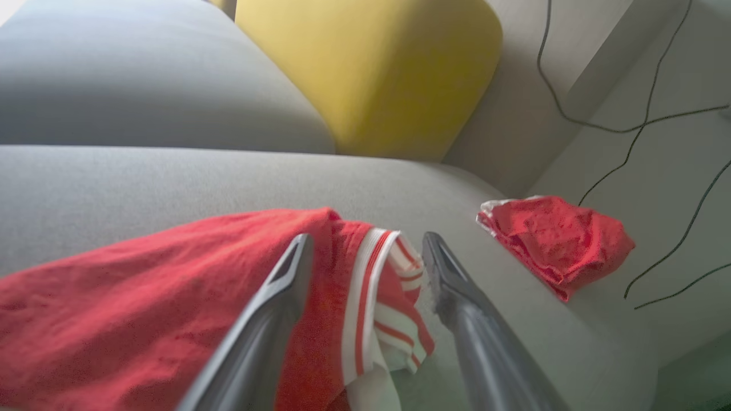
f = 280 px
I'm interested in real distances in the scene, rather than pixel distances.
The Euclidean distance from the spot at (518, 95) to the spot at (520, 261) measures 455 millimetres.
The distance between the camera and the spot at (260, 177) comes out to 299 millimetres.
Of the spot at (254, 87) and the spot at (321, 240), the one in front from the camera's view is the spot at (321, 240).
